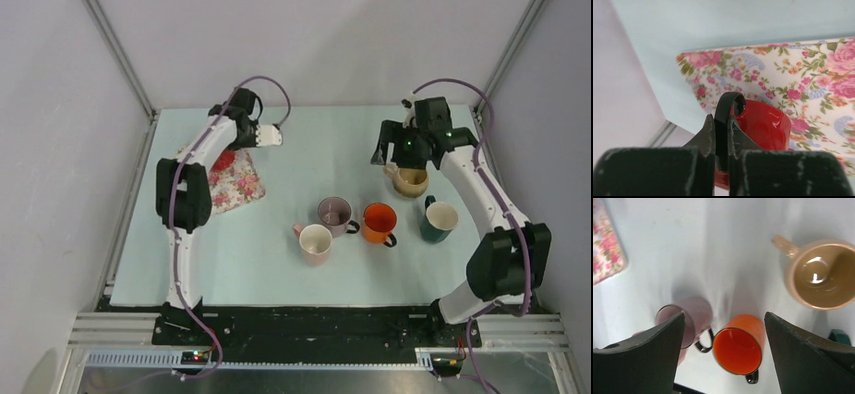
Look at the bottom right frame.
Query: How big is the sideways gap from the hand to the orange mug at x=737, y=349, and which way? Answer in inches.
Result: Approximately 1.0 in right.
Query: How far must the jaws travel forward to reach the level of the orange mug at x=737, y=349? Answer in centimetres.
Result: About 4.4 cm, forward only.
